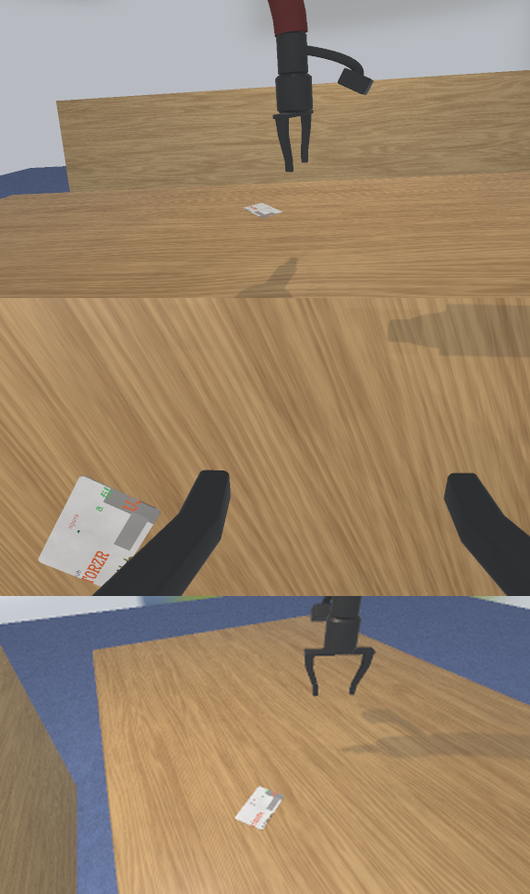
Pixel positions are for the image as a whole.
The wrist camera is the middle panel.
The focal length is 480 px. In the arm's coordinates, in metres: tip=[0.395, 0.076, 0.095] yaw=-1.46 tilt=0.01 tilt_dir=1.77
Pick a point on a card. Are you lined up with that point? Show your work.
Card: at (96, 531)
Where the gripper would land: (326, 331)
Offset right in the picture ≈ -0.148 m
Offset up in the picture ≈ -0.142 m
Picture right, in the arm's axes = (cos(yaw), sin(yaw)) = (cos(-1.46), sin(-1.46)) = (0.111, -0.994)
Picture up, in the arm's axes = (-sin(yaw), cos(yaw)) = (0.994, 0.111)
Move = offset right * picture right + offset up * picture up = -0.148 * (0.111, -0.994) + (-0.142) * (0.994, 0.111) = (-0.158, 0.131) m
Goal = tip + move = (0.395, 0.076) + (-0.158, 0.131) = (0.237, 0.207) m
Length of the move = sqrt((-0.158)^2 + 0.131^2) = 0.205 m
Lined up (within 0.02 m)? 0.205 >= 0.02, so no
